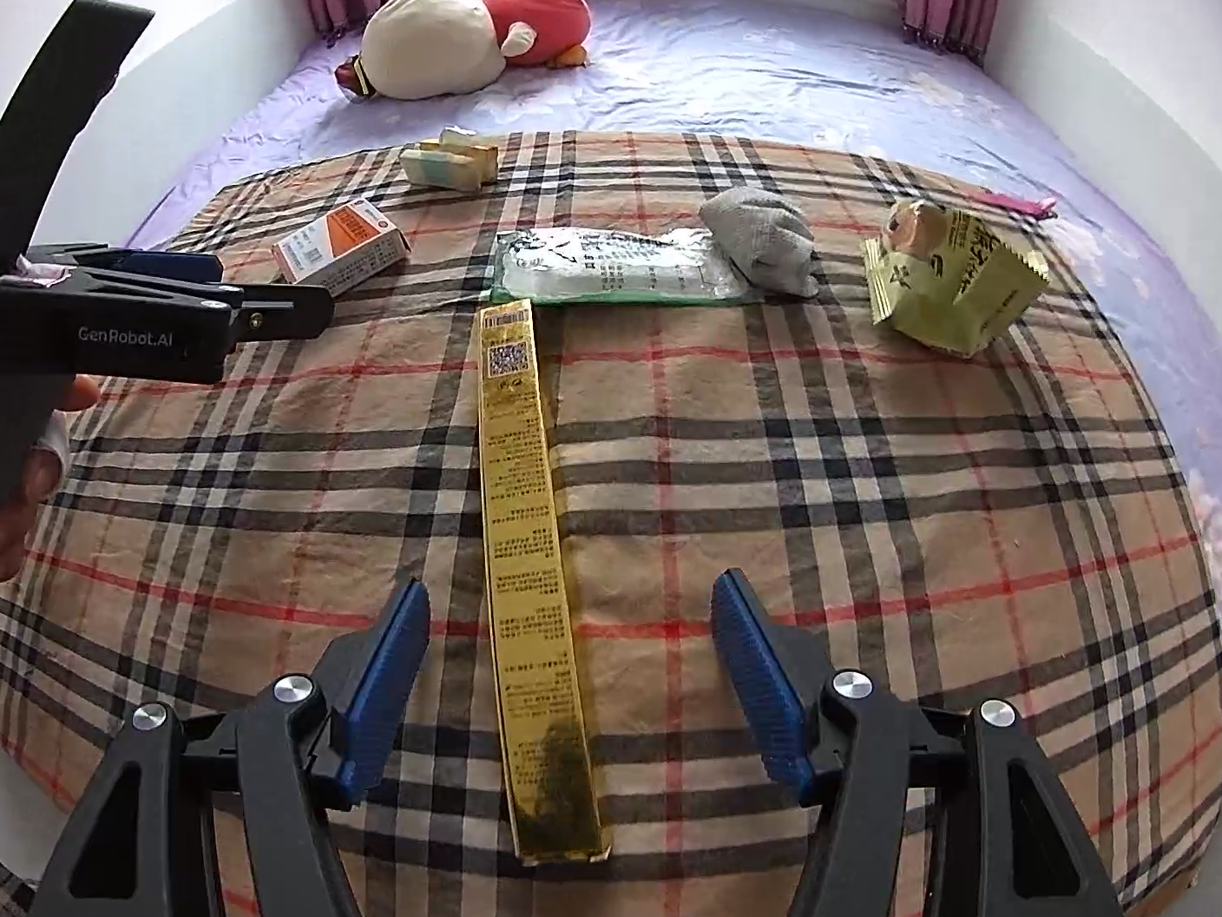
less depth (the sock vs the long gold packet):
the long gold packet
the long gold packet width across:
18 mm
the plaid cloth vs the pouch farther:
the pouch
